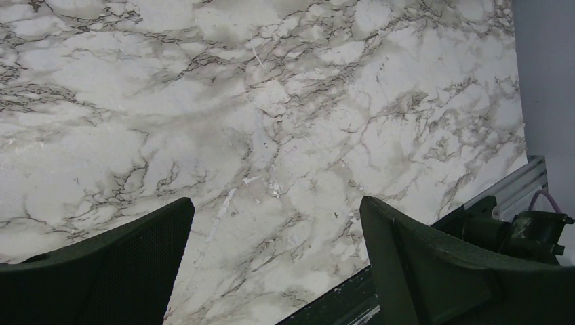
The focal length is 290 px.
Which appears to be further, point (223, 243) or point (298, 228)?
point (298, 228)

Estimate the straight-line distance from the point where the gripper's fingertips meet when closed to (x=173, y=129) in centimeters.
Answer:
17.8

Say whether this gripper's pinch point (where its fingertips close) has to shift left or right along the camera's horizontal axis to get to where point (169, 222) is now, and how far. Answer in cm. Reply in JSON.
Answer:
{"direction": "left", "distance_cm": 4.3}

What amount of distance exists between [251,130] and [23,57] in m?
0.196

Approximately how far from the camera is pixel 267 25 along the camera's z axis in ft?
1.064

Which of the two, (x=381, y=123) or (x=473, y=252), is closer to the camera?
(x=473, y=252)

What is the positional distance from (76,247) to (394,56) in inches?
17.30

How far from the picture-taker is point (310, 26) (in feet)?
1.153

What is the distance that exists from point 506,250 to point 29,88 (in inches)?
24.11

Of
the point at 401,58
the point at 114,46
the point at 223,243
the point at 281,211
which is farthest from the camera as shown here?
the point at 401,58

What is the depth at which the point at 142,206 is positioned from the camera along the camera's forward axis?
272mm

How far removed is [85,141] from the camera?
248 mm

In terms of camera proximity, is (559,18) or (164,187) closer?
(164,187)

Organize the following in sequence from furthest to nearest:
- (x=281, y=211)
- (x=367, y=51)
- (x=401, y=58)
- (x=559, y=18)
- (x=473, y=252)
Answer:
(x=559, y=18), (x=401, y=58), (x=367, y=51), (x=281, y=211), (x=473, y=252)

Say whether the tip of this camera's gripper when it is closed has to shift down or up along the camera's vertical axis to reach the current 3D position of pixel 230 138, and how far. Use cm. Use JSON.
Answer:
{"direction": "up", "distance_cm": 4.8}

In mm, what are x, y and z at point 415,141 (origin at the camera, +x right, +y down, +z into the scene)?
(195, -38, 454)

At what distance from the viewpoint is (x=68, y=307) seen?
66mm

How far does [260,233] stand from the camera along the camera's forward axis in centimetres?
33.3

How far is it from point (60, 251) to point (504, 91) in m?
0.714

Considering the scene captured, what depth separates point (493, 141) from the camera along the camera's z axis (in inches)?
22.17

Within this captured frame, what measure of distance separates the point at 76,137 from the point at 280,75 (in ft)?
0.679

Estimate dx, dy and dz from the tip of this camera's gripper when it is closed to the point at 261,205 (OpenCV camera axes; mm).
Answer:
(-25, 26, 182)

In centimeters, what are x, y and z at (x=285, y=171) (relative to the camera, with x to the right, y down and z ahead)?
(-0.5, 0.6, 34.5)

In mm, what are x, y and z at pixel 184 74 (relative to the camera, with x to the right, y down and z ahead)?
(-103, -90, 284)

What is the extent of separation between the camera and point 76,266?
0.225ft

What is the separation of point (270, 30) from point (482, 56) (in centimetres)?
42.9

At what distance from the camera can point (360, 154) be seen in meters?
0.399
